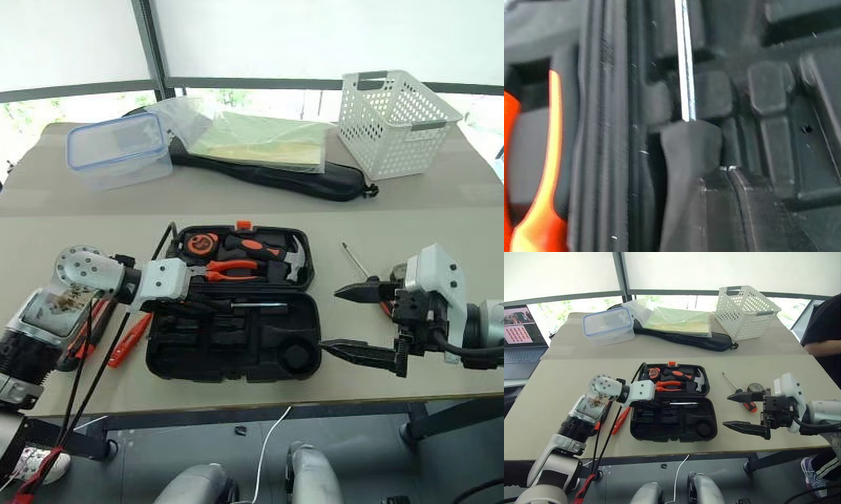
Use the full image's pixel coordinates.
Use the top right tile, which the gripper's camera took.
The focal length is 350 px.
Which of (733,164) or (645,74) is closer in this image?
(733,164)

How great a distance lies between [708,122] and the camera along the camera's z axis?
123mm

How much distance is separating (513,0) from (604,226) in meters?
0.140

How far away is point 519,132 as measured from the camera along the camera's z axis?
0.153 metres

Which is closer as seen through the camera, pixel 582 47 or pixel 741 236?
pixel 741 236

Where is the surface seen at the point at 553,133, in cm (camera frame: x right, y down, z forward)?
(-4.5, 0.3, 13.7)

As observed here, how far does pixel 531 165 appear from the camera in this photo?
5.58 inches

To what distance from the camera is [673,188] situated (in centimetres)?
11.2

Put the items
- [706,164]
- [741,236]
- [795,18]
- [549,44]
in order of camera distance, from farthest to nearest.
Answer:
[549,44] > [795,18] > [706,164] > [741,236]

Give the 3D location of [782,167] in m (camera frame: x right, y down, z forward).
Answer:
(0.035, 0.013, 0.107)

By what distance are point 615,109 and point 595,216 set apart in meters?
0.040

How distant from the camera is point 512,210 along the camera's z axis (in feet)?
0.447

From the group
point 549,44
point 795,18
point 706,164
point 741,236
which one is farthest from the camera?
point 549,44

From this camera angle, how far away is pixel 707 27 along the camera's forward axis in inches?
6.09

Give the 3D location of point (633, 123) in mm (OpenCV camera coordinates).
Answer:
(-14, -1, 129)

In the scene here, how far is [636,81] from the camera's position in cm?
14.0

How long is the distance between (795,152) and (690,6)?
0.084m

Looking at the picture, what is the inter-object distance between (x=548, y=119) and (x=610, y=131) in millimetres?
37

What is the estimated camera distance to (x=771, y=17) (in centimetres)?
13.9

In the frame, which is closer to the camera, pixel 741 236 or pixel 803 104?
pixel 741 236

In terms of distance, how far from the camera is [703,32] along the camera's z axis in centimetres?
15.2

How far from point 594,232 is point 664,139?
0.038 metres

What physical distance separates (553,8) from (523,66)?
0.032 metres
